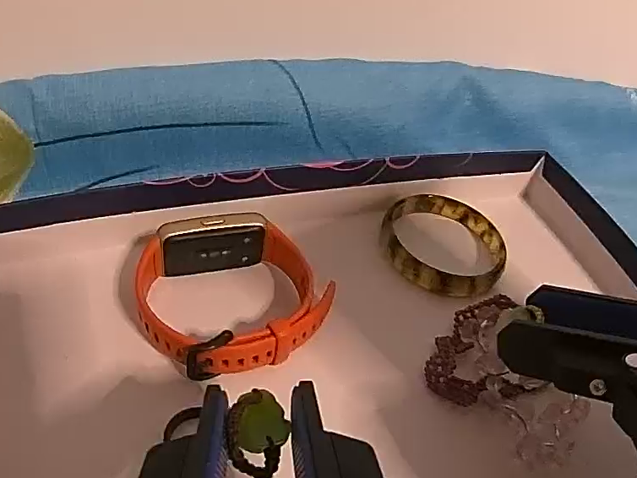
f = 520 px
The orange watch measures 6.7 centimeters across.
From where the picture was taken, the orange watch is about 20.1 centimeters away.
